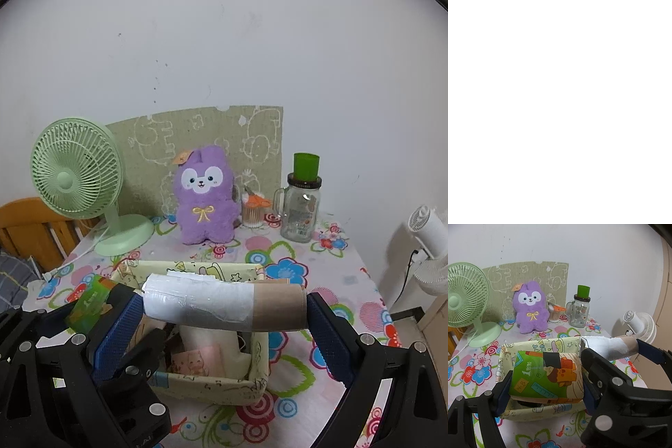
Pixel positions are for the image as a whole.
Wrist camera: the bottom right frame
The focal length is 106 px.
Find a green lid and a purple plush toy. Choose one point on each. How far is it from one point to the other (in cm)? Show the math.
Green lid: at (583, 292), depth ≈ 36.3 cm
Purple plush toy: at (530, 308), depth ≈ 38.3 cm
Offset in the image plane ≈ 22.0 cm
Depth offset = 38.3 - 36.3 = 2.0 cm
Distance = √(offset in the image plane² + depth offset²) = √(22.0² + 2.0²) = 22.1 cm
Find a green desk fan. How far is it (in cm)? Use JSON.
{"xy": [459, 299], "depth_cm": 19.9}
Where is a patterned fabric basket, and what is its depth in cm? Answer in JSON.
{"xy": [539, 412], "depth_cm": 12.4}
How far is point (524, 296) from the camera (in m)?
0.381
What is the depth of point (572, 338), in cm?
25.1
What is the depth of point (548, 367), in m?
0.101
